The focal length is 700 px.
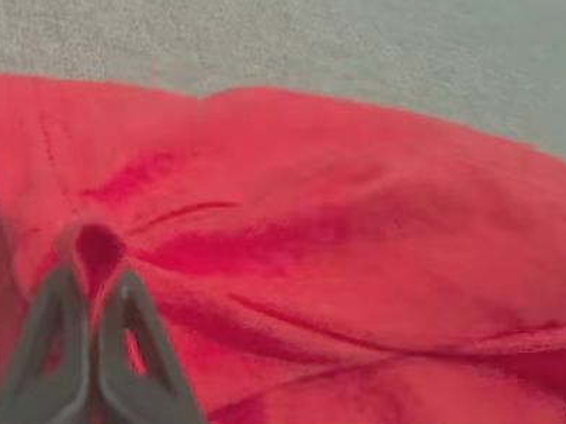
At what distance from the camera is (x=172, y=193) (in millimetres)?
148

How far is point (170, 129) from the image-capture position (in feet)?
0.52

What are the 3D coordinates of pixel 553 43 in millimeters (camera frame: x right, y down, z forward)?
(131, -83, 390)

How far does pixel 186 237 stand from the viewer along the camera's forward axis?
14.0 centimetres

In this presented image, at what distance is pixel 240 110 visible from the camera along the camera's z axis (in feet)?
0.56

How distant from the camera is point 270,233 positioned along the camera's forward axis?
0.498ft

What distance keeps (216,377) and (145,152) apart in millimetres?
51

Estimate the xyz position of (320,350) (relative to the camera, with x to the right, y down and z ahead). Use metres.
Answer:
(0.007, 0.029, 0.149)

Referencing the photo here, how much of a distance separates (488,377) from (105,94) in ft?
0.36

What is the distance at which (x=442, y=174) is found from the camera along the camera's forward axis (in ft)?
0.57

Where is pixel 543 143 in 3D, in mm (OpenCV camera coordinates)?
(97, -26, 298)

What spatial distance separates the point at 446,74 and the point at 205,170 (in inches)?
6.19

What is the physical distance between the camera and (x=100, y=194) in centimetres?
13.9

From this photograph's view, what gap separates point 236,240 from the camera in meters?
0.15

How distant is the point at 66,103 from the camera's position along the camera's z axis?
14.7cm

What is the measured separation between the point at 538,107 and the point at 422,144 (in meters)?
0.15
